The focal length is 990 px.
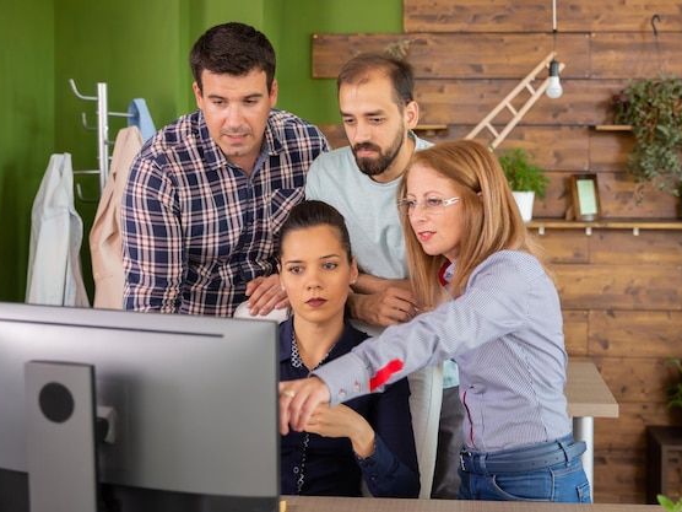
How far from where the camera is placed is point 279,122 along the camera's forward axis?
9.06 ft

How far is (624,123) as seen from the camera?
4.90 metres

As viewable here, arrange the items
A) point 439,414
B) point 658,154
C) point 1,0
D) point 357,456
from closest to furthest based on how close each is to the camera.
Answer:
1. point 357,456
2. point 439,414
3. point 1,0
4. point 658,154

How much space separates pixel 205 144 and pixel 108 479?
1.39m

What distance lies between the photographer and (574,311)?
4998 millimetres

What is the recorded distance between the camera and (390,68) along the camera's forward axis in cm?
237

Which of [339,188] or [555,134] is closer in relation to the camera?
[339,188]

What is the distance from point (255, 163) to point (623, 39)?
9.68 feet

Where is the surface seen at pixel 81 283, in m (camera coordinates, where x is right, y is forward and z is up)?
(-0.97, 3.69, -0.10)

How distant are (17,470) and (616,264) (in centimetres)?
407

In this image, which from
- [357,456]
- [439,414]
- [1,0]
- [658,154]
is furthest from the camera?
[658,154]

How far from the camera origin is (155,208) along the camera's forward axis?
2538 millimetres

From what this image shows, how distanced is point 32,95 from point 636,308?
3070mm

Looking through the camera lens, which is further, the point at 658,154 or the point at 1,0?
the point at 658,154

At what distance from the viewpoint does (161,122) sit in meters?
4.00

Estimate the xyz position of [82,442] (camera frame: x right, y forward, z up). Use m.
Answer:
(-0.34, 1.30, -0.25)

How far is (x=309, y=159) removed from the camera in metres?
2.79

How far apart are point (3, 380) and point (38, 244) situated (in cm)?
233

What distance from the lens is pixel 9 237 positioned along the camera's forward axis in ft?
12.0

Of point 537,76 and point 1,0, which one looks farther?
point 537,76

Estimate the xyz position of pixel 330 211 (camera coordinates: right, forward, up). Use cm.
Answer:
(-2, 214, 10)

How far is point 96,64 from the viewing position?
4.04 meters

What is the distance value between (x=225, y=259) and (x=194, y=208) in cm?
17
